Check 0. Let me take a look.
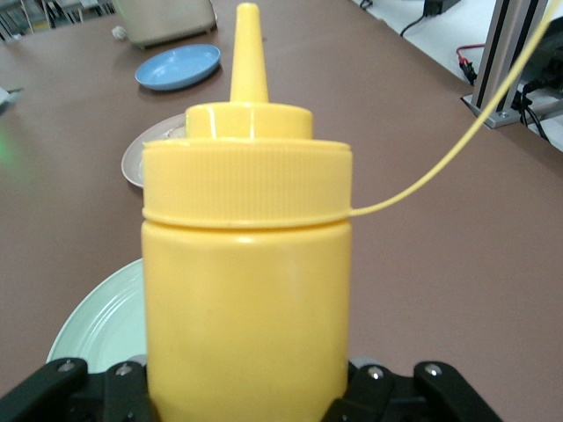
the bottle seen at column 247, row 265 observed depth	7 cm
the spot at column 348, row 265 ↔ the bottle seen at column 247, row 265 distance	3 cm
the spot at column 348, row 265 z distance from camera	8 cm
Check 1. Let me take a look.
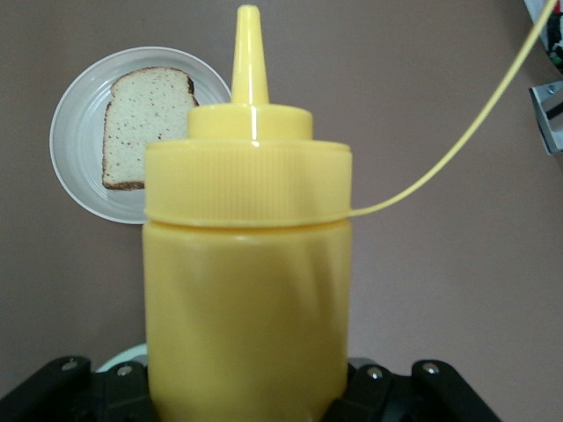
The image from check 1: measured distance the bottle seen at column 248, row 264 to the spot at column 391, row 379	7 cm
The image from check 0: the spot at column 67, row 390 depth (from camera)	10 cm
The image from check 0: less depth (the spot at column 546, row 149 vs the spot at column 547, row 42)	the spot at column 546, row 149
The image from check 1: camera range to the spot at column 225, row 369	7 cm
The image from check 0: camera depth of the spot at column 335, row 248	8 cm
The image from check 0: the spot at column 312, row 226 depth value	8 cm
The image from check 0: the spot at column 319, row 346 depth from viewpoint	8 cm
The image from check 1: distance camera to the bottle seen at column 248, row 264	7 cm
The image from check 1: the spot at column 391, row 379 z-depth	11 cm
